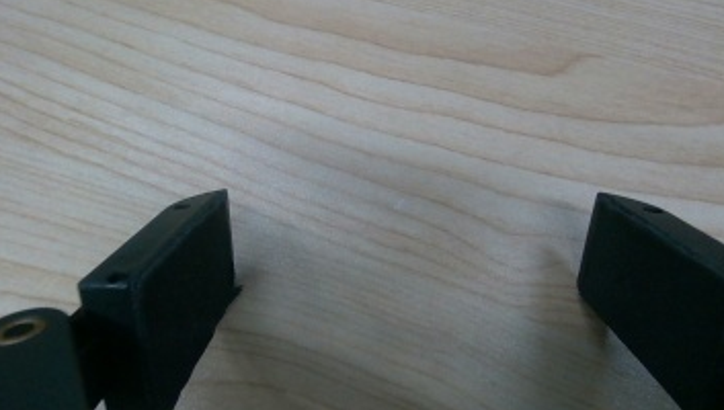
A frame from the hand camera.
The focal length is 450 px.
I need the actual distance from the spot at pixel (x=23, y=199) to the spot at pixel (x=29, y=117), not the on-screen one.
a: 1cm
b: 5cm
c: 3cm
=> c
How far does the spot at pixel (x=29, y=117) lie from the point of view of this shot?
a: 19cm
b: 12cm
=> b
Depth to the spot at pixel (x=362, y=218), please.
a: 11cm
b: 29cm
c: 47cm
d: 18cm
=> a
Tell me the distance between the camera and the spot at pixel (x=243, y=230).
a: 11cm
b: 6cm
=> a
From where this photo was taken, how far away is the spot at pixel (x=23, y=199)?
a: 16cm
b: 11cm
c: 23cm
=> b
